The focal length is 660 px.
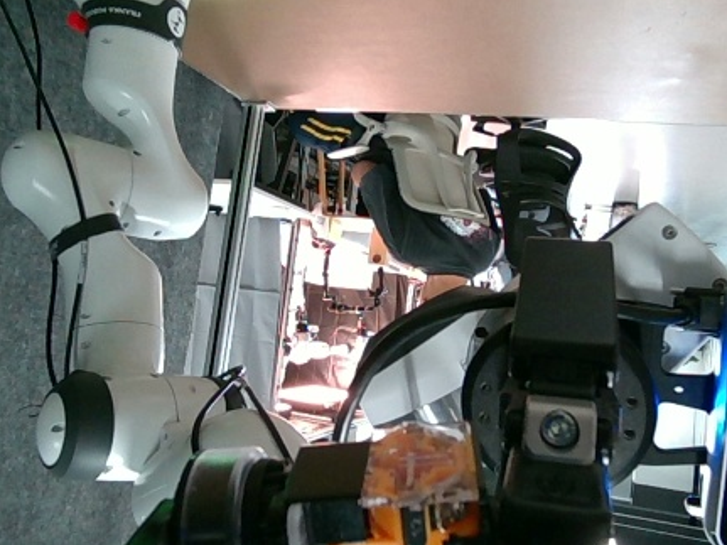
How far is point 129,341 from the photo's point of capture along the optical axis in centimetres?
68.4

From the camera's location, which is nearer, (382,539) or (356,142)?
(382,539)

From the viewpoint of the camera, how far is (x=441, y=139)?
227.8cm

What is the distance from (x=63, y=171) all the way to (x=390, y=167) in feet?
5.256

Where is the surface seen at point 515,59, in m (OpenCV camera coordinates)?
(0.264, -0.369, 1.125)

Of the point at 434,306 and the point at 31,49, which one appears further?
the point at 31,49

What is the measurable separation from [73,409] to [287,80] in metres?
0.938

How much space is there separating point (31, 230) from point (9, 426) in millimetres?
304

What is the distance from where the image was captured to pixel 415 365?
32.9 cm

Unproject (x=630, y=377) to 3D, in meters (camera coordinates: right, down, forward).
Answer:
(0.117, 0.046, 0.283)

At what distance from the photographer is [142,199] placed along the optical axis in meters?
0.804

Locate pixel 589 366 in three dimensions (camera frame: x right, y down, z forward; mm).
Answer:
(77, 32, 221)

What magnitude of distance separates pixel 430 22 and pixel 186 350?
0.931 meters

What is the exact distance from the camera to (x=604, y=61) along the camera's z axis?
1088 millimetres

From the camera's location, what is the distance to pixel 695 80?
3.645ft

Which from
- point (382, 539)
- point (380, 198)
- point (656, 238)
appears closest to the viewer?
point (382, 539)

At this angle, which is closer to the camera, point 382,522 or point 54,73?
point 382,522

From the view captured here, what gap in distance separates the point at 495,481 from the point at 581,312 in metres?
0.069

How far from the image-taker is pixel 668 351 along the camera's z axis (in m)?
0.277

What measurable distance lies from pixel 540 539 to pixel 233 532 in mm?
77

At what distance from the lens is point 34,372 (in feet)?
3.455

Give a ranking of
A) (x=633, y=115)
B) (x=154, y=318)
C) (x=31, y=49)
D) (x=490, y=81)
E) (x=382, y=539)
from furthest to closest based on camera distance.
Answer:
(x=633, y=115), (x=490, y=81), (x=31, y=49), (x=154, y=318), (x=382, y=539)

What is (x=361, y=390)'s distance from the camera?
333mm
